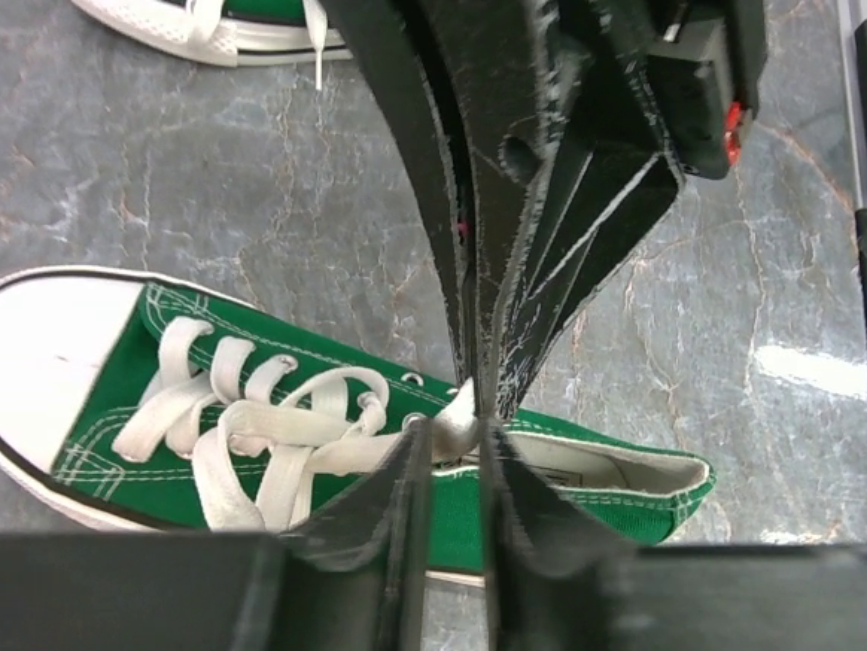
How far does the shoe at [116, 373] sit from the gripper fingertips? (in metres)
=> 0.120
